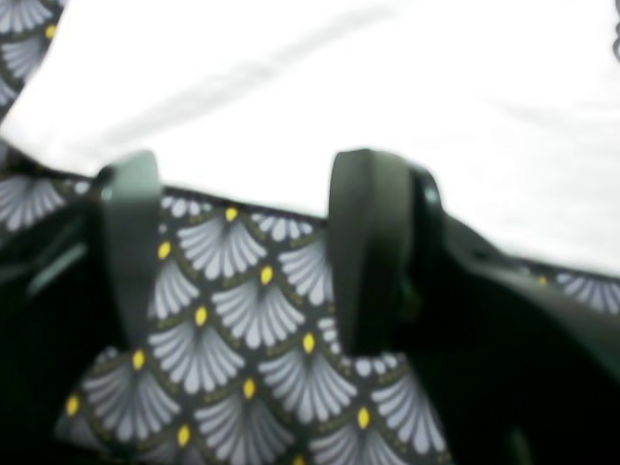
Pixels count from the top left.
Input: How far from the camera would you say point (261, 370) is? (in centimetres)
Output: Around 16.6 cm.
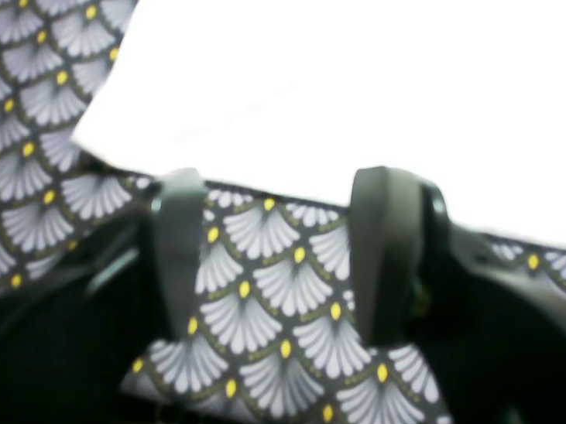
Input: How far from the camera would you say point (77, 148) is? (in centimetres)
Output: Around 19.8 cm.
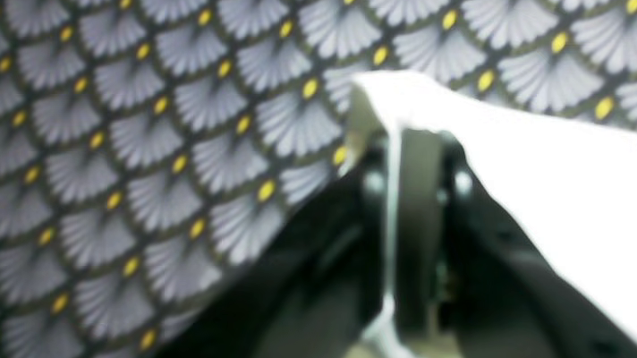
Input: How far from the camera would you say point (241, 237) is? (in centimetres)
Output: Around 17.3 cm.
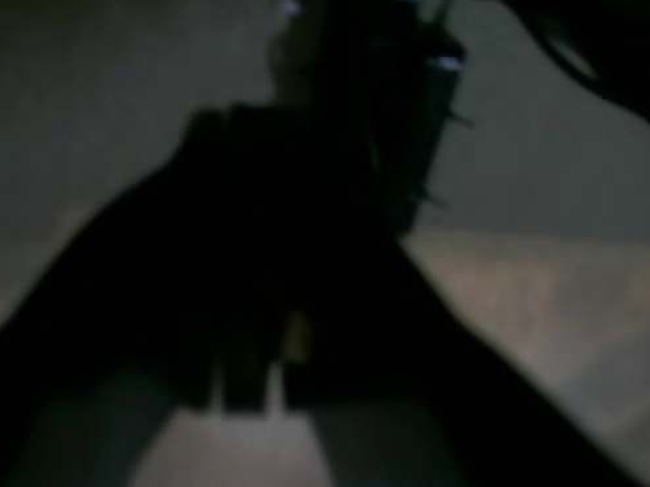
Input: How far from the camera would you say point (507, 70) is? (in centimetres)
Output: Around 74.9 cm.
